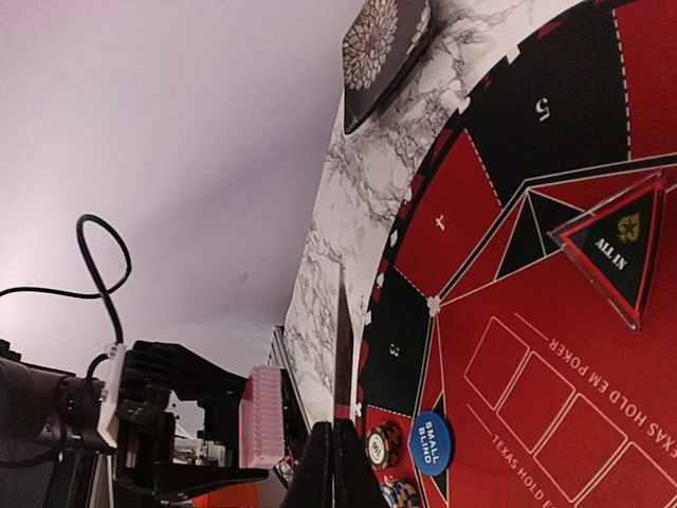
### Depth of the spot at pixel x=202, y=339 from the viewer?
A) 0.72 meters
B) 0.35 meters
A

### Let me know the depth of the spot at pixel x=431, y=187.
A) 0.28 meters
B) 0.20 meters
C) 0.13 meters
A

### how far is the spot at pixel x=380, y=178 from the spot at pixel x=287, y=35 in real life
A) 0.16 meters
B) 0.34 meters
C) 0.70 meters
B

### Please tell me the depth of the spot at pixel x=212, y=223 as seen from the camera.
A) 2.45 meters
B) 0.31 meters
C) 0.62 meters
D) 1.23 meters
C

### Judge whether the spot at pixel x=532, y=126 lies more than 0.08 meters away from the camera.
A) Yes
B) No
A

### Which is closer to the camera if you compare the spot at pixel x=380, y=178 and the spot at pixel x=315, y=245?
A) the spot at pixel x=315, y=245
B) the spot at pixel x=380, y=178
B

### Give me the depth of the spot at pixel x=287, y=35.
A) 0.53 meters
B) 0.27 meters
A

